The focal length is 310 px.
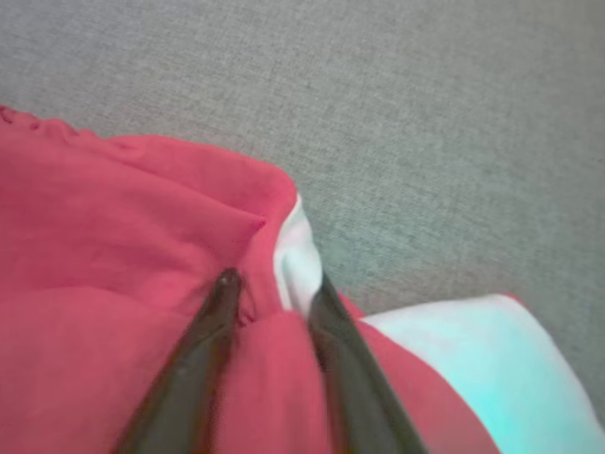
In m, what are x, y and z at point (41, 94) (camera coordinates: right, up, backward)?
(-0.101, 0.052, -0.112)

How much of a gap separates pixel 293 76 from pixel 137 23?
0.226 feet

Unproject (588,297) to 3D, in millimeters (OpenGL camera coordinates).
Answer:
(100, -25, -115)

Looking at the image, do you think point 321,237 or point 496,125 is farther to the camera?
point 496,125

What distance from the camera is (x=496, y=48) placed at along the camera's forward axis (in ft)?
0.470

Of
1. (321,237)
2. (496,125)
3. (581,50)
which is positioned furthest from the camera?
(581,50)

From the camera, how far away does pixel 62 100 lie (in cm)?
11.2

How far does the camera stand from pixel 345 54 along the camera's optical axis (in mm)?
132

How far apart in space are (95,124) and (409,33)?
0.431 feet

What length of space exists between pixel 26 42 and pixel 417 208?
169 millimetres

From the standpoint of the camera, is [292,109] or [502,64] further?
[502,64]

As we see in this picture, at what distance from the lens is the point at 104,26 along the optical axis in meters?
0.124

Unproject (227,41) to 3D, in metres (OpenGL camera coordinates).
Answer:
(-0.030, 0.075, -0.127)

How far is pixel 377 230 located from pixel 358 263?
0.045 feet

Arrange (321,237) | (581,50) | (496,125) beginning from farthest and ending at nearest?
(581,50) → (496,125) → (321,237)

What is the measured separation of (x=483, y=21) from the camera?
0.148 metres

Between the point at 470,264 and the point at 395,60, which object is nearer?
the point at 470,264

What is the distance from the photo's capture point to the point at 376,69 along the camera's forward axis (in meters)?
0.131

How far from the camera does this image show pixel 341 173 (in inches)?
4.53

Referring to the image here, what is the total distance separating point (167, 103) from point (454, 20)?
0.416 feet

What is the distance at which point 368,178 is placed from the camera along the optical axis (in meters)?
0.116

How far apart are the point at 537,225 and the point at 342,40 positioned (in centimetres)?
10.2

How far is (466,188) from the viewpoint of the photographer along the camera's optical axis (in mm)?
120
